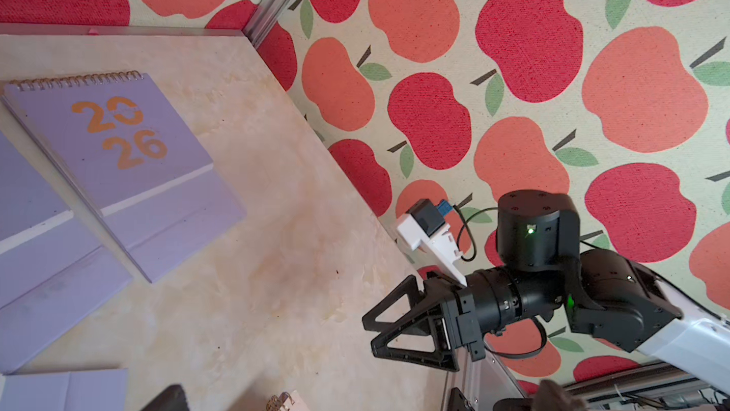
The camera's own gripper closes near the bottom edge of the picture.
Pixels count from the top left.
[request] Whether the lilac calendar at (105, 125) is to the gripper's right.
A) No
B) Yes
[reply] A) No
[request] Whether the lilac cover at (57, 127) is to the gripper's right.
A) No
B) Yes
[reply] A) No
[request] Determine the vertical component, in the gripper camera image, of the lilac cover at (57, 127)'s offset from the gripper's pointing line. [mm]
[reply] Up by 3mm
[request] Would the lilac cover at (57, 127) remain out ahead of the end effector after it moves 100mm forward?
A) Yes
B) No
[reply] A) Yes
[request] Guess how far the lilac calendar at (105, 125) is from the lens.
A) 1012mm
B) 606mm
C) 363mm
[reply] C) 363mm
